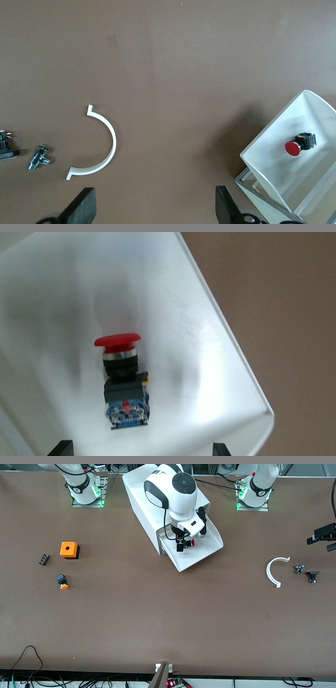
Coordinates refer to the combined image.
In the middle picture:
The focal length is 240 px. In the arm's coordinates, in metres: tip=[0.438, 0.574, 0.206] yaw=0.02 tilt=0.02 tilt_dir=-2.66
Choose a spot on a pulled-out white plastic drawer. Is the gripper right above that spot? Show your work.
Pulled-out white plastic drawer: pixel (208, 337)
Going straight down, the gripper lands at: (148, 424)
Gap right in the image ≈ 0.056 m
Gap up in the image ≈ 0.075 m
Image right, in the arm's axes = (cos(yaw), sin(yaw)) = (cos(0.02), sin(0.02)) = (1.000, 0.020)
Image up, in the arm's axes = (-sin(yaw), cos(yaw)) = (-0.020, 1.000)
Move = gap right × image right + gap up × image up = 0.056 × (1.000, 0.020) + 0.075 × (-0.020, 1.000) = (0.054, 0.076) m
Target = tip + move = (0.438, 0.574) + (0.054, 0.076) = (0.492, 0.650) m
Distance to move = √(0.054² + 0.076²) = 0.093 m
Lined up (within 0.02 m)? 0.093 ≥ 0.02, so no
